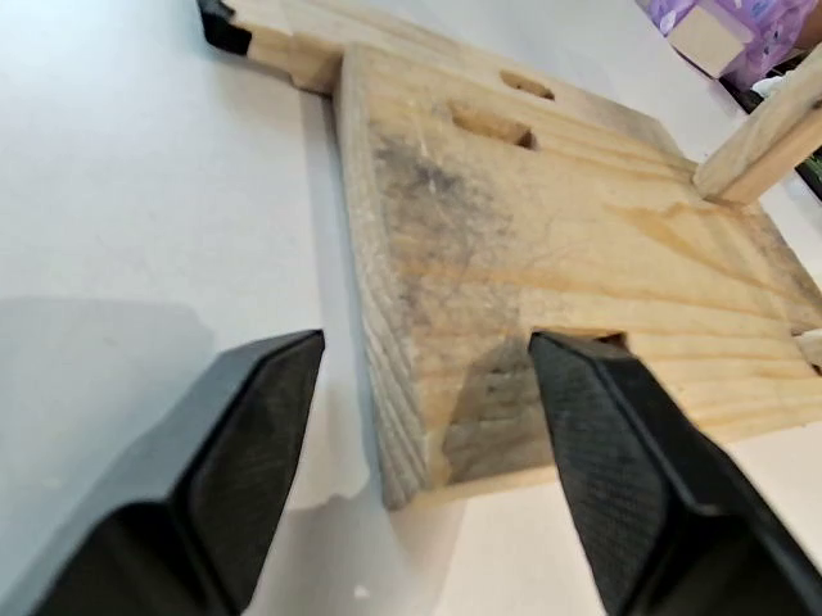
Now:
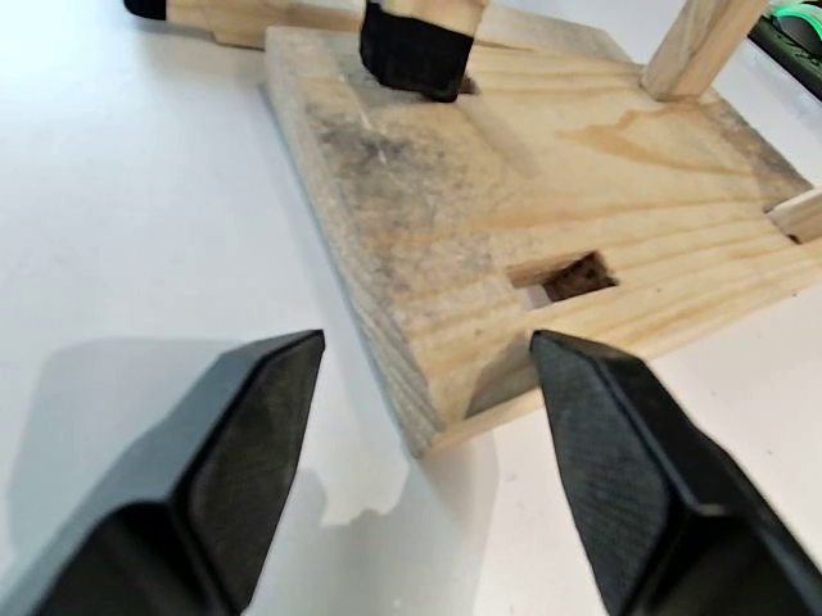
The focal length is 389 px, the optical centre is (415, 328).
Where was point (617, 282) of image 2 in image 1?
hidden
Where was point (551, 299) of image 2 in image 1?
hidden
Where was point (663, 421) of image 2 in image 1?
on the gripper
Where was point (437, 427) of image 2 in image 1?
moved
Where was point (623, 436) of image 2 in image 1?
on the gripper
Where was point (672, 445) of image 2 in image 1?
on the gripper
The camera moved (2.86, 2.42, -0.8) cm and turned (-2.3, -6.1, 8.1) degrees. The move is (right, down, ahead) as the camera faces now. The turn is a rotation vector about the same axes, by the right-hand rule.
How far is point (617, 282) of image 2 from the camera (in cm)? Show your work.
Match in image 1: hidden, so can't triangulate
Depth ≈ 13.1 cm
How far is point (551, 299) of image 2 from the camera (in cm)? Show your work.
Match in image 1: hidden, so can't triangulate
Depth ≈ 14.1 cm
